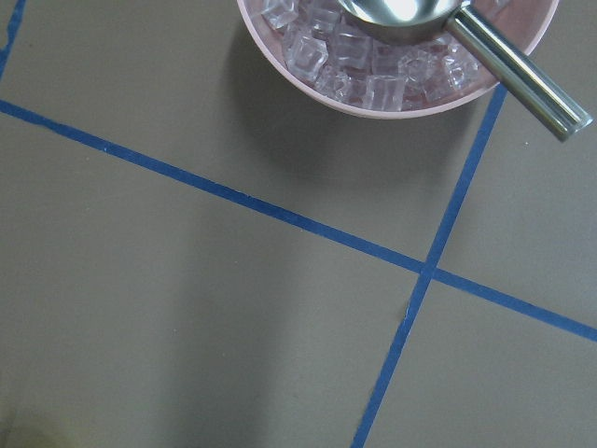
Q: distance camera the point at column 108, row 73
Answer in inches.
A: 14.3
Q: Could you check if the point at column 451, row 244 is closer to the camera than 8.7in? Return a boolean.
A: False
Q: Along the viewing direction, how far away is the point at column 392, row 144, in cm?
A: 35.5
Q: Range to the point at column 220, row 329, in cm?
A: 36.7
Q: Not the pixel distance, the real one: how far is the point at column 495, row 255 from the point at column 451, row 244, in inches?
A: 1.4
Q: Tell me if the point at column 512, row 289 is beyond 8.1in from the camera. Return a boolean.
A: True
